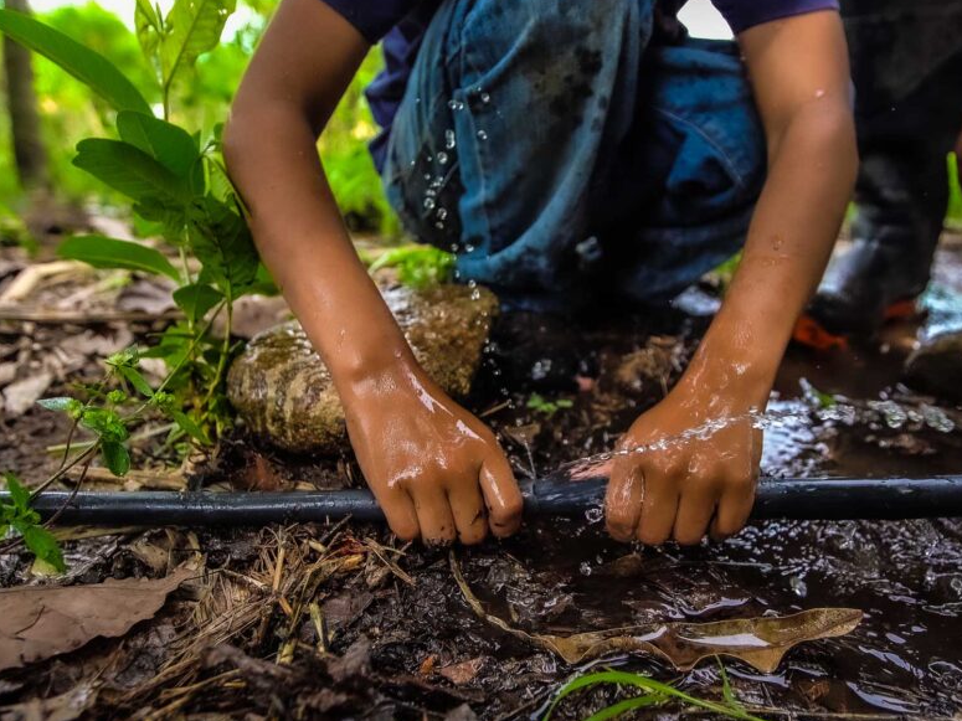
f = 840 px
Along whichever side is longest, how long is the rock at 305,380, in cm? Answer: Looks like 18.6 cm.
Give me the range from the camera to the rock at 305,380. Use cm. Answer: 53.3 cm or so.
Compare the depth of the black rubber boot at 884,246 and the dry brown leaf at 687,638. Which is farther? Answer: The black rubber boot, I'd say.
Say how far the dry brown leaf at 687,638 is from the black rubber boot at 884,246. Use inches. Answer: I'd say 22.7 in.
